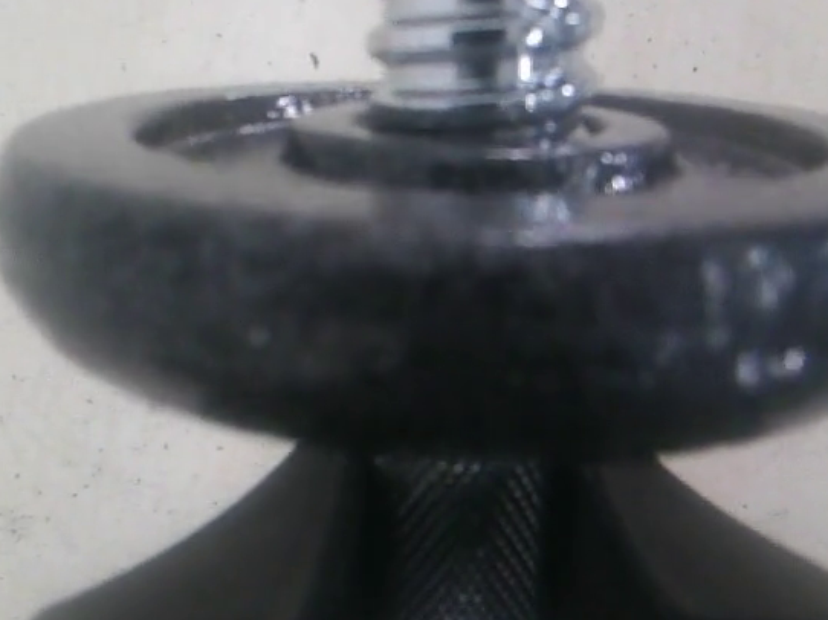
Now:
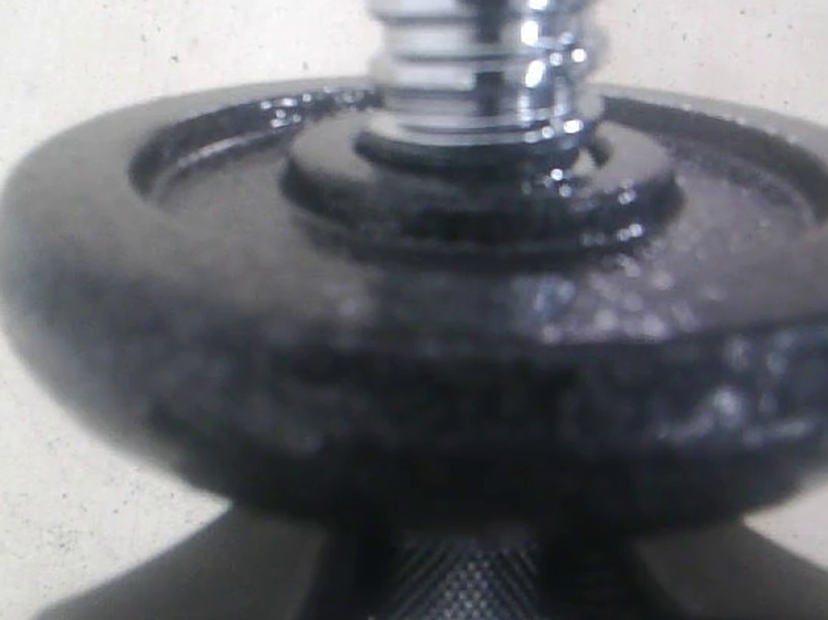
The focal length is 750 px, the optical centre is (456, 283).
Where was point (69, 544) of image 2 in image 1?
[22, 530]
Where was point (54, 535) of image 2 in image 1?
[5, 520]
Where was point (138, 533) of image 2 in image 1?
[99, 520]
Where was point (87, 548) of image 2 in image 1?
[42, 536]
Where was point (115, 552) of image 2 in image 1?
[73, 540]
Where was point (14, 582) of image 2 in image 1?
out of view
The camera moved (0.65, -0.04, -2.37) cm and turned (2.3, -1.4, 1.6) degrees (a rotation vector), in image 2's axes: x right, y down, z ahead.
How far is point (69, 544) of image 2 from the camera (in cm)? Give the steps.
In image 1: (22, 530)
Lens distortion: small
Without the rotation = (22, 530) rotated by (-2.3, 1.4, -1.6) degrees = (48, 572)
Parallax in y = 572 - 544 = 28 px
Pixels from centre = 572 - 283 = 289 px
Depth = (focal length * move down - pixels from centre * move ahead) / parallax = (750 * (-0.04) - 289 * (-2.37)) / 28 = (-30 - (-684.93)) / 28 = 654.93 / 28 = 23.4 cm
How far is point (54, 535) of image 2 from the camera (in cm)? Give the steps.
In image 1: (5, 520)
Lens distortion: small
Without the rotation = (5, 520) rotated by (-2.3, 1.4, -1.6) degrees = (31, 562)
Parallax in y = 562 - 535 = 27 px
Pixels from centre = 562 - 283 = 279 px
Depth = (focal length * move down - pixels from centre * move ahead) / parallax = (750 * (-0.04) - 279 * (-2.37)) / 27 = (-30 - (-661.23)) / 27 = 631.23 / 27 = 23.4 cm
